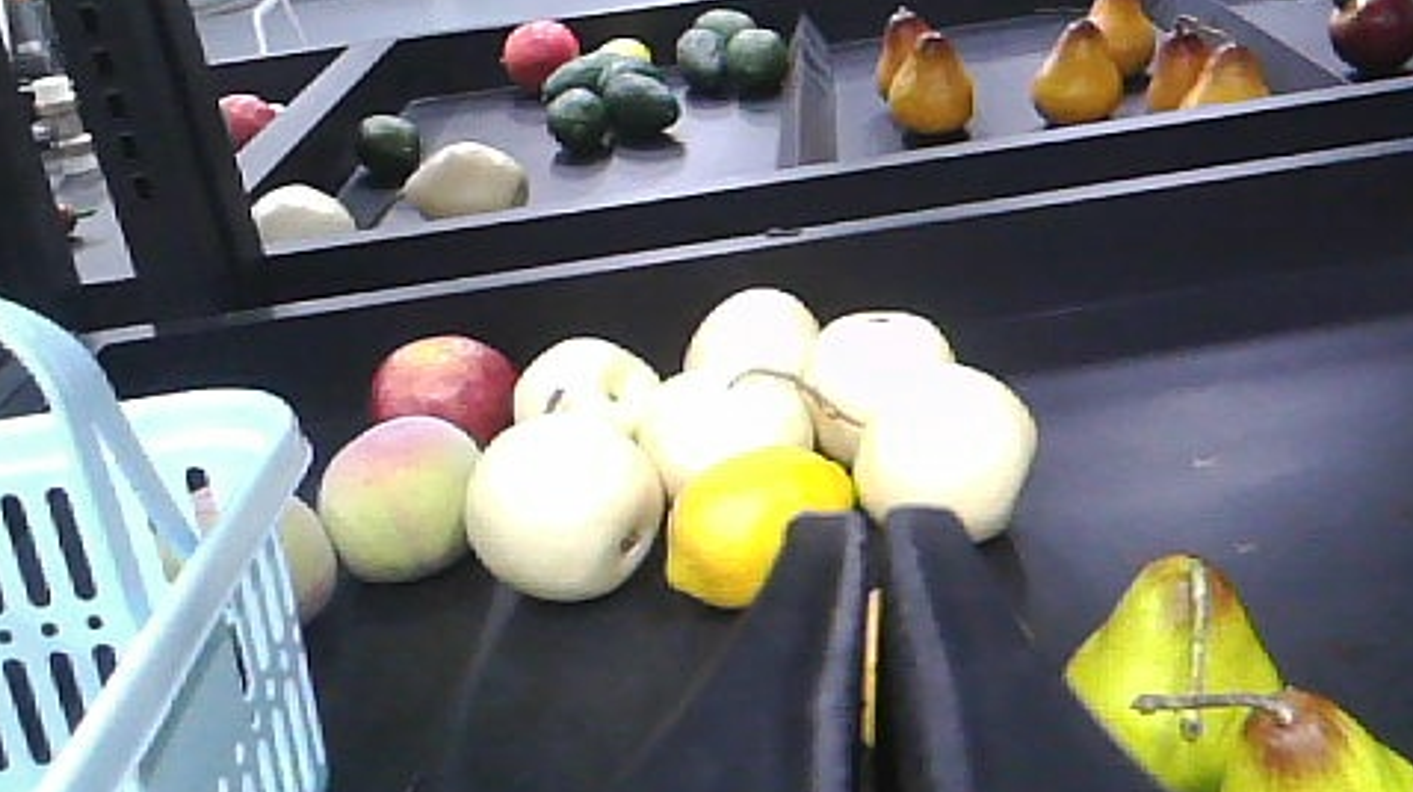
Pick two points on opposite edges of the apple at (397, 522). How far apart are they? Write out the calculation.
True size ≈ 7.7 cm
Opposite edges: (397, 418), (397, 580)
Size in pixels = 580 - 418 = 162 px
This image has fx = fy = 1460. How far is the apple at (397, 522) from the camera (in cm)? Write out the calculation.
Depth = focal length × true size / size in pixels = 1460 × 7.7 / 162 = 69.4 cm
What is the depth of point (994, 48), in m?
1.533
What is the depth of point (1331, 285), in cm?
88.3
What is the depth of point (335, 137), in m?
1.359
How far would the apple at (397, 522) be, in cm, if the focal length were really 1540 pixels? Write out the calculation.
Depth = focal length × true size / size in pixels = 1540 × 7.7 / 162 = 73.2 cm
